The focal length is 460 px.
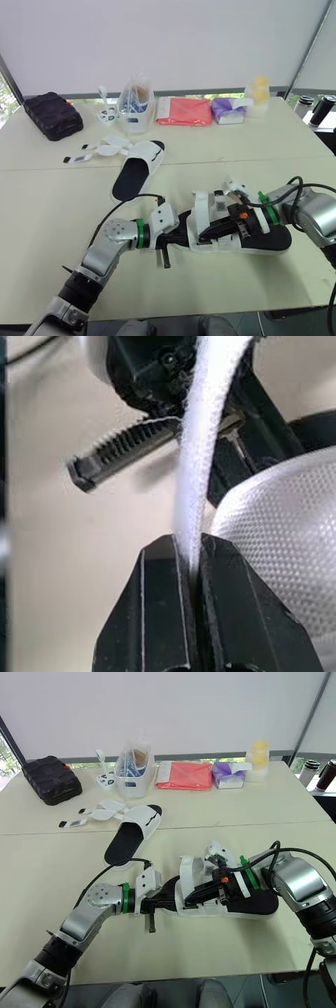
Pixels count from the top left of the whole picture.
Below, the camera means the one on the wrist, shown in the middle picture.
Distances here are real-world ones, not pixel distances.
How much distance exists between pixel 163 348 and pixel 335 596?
8.4 cm

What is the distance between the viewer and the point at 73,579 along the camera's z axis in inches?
8.95

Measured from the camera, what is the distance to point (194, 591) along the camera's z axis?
90 mm

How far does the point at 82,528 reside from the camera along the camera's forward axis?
0.24 m

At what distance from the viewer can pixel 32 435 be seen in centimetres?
29.9

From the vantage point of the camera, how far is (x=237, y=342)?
82mm

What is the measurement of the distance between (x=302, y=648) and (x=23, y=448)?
0.26 meters

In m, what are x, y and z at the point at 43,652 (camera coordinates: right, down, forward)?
(-0.060, 0.072, 0.215)

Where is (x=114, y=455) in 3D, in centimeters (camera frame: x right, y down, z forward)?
(-2.0, -1.8, 17.2)

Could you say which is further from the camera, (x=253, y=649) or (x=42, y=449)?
(x=42, y=449)

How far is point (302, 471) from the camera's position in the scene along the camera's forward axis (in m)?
0.11

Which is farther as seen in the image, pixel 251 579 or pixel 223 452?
pixel 223 452

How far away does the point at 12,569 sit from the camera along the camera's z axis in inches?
9.97

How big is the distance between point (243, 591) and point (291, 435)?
0.07m

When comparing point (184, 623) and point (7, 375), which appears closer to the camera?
point (184, 623)

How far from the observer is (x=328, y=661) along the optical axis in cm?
8.4

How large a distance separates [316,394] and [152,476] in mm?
86
